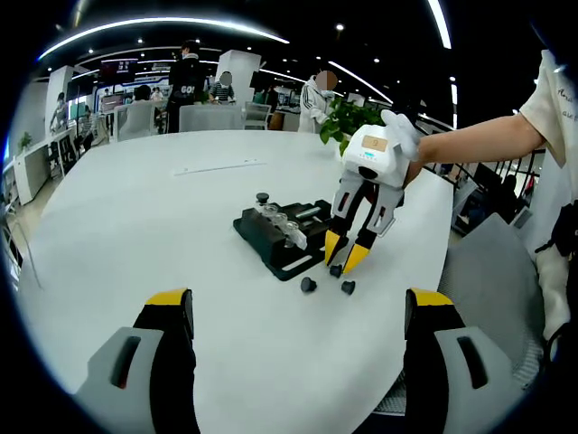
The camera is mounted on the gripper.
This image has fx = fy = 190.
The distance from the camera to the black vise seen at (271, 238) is 23.1 centimeters.
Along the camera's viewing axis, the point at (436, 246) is 37.0 centimeters out.
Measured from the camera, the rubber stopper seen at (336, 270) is 24.7 centimeters away.
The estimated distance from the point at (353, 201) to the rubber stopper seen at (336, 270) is 9.7 centimeters.
